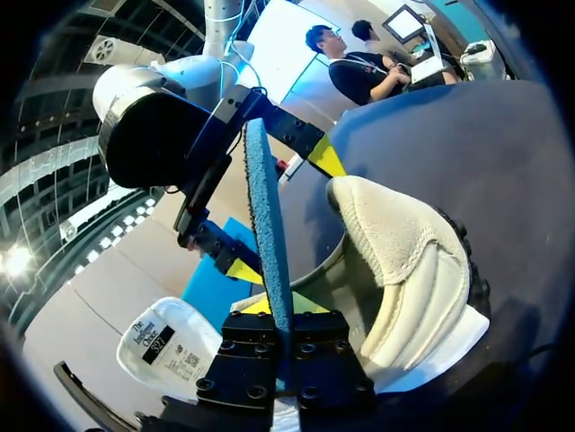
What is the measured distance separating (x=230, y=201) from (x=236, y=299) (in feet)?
7.931

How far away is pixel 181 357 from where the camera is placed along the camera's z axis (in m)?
0.098

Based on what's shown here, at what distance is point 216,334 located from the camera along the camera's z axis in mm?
114

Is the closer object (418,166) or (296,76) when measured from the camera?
(418,166)

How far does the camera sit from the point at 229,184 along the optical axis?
2531mm

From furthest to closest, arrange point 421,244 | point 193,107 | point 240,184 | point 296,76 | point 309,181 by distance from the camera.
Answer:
point 240,184 > point 296,76 > point 309,181 > point 193,107 > point 421,244

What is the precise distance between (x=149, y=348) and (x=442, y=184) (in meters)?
0.298

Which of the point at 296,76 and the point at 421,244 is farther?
the point at 296,76

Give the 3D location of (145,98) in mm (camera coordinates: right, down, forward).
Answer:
(-75, -65, 64)

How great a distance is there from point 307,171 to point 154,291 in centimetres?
182.6

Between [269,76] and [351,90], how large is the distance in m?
0.994

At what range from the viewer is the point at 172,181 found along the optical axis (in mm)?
128

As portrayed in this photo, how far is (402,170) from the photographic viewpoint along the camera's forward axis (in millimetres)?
225

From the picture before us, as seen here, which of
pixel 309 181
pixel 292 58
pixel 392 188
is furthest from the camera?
pixel 292 58

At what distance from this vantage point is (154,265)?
5.515 feet

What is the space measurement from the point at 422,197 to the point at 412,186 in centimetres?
2.8

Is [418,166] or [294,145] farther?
[418,166]

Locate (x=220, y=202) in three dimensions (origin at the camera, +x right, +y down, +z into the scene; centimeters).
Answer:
(-97.4, -25.5, 270.4)

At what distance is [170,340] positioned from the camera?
0.327 feet

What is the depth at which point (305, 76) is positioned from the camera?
147.2cm

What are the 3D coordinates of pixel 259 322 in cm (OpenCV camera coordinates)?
(-1.2, 4.4, 7.3)

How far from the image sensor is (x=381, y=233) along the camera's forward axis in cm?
5.9

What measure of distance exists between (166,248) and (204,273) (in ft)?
6.594
